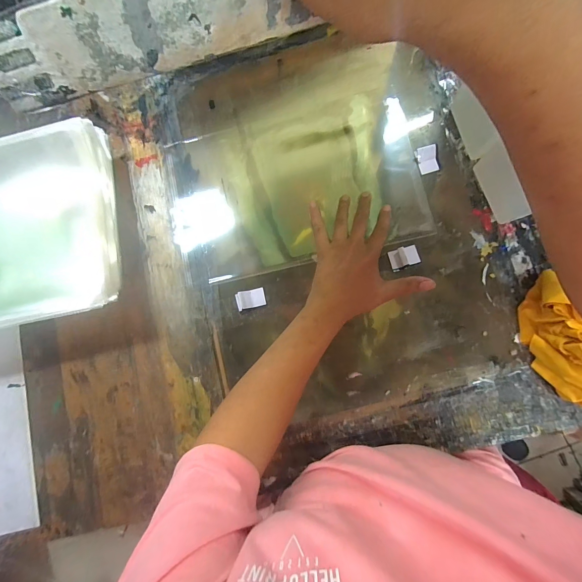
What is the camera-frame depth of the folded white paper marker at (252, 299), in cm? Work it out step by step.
Edge pixels: (236, 302), (265, 295)
Physical span parallel to the image plane: about 4.5 cm
Span in pixels = sqrt((265 - 236)^2 + (302 - 295)^2) = 30 px
Focal length: about 300 px
Distance from the camera = focal length * physical span / span in pixels = 300 * 4.5 / 30 = 45.0 cm
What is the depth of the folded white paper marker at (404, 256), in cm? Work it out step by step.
Edge pixels: (389, 262), (418, 252)
Physical span parallel to the image plane: about 4.3 cm
Span in pixels = sqrt((418 - 389)^2 + (262 - 252)^2) = 31 px
Distance from the camera = focal length * physical span / span in pixels = 300 * 4.3 / 31 = 41.6 cm
